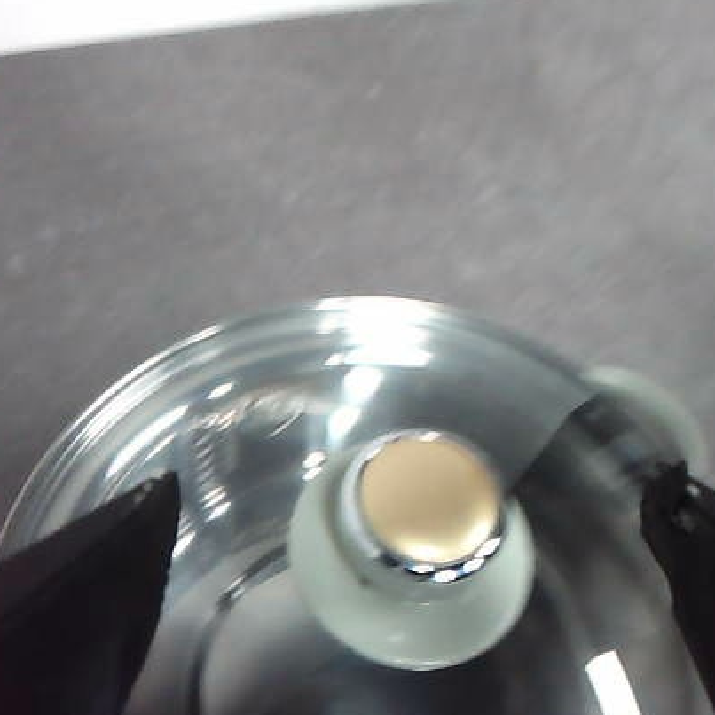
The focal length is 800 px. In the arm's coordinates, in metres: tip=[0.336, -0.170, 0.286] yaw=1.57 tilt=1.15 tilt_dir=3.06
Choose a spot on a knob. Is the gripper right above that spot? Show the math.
Knob: at (410, 552)
Where the gripper would land: below the picture
Error right in the picture ≈ 0.012 m
Error up in the picture ≈ 0.032 m
Picture right, in the arm's axes = (cos(yaw), sin(yaw)) = (cos(1.57), sin(1.57)) = (0.001, 1.000)
Picture up, in the arm's axes = (-sin(yaw), cos(yaw)) = (-1.000, 0.001)
Move = error right × picture right + error up × picture up = 0.012 × (0.001, 1.000) + 0.032 × (-1.000, 0.001) = (-0.032, 0.012) m
Goal = tip + move = (0.336, -0.170) + (-0.032, 0.012) = (0.304, -0.158) m
Length of the move = √((-0.032)² + 0.012²) = 0.034 m
Lined up (within 0.02 m)? 0.034 ≥ 0.02, so no
